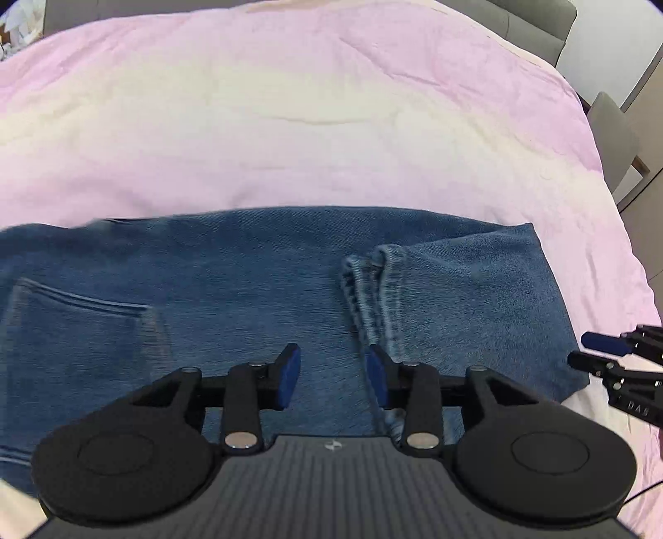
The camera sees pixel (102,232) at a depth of 19.4 centimetres.
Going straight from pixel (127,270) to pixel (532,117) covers 77.2 centimetres.
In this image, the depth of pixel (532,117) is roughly 51.9 centimetres.
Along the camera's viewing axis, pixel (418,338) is 21.8 centimetres out.
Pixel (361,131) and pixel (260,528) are 37.2 centimetres apart.
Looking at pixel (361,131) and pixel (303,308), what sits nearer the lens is pixel (303,308).
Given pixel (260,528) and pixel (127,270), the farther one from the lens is pixel (127,270).
